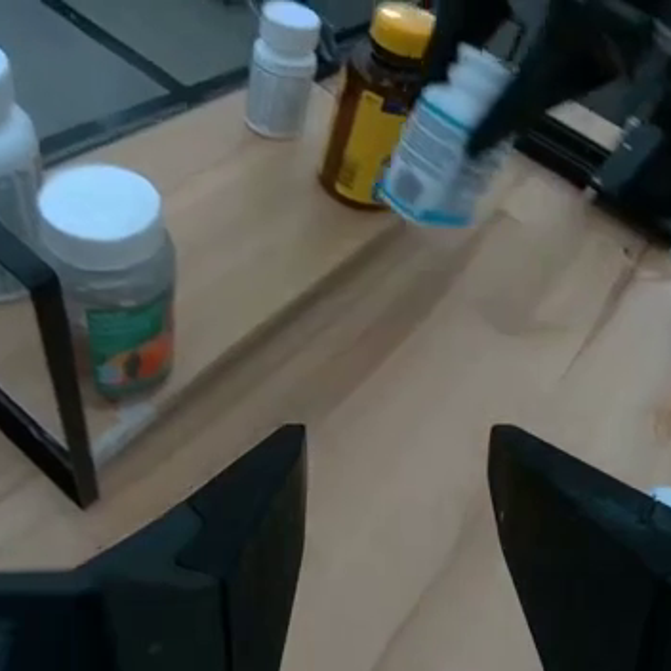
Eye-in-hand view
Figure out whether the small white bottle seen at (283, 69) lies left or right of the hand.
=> Left
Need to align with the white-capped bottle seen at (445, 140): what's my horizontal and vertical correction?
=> Right: 0.037 meters and up: 0.049 meters
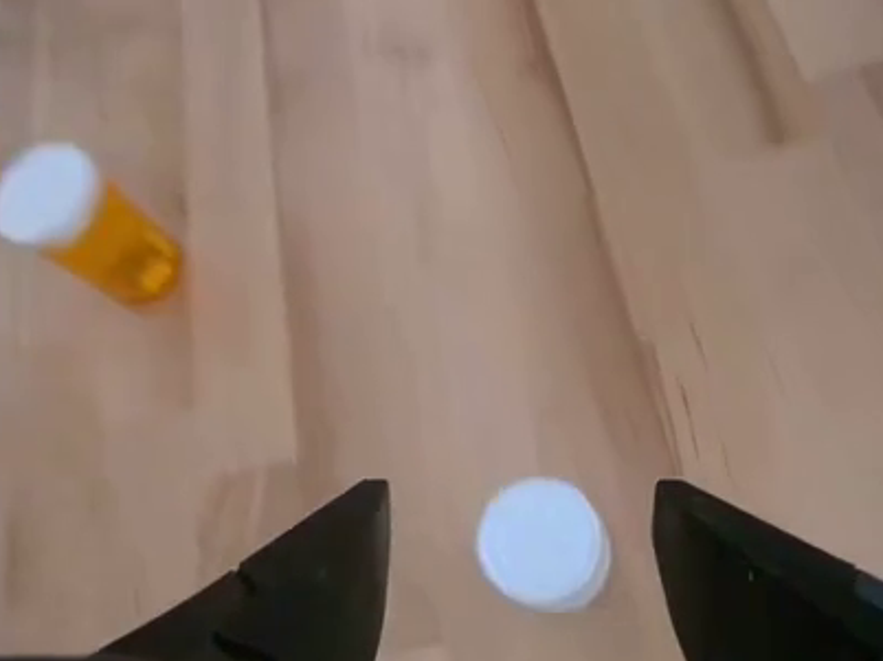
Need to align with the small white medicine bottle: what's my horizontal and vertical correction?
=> Right: 0.009 meters and down: 0.046 meters
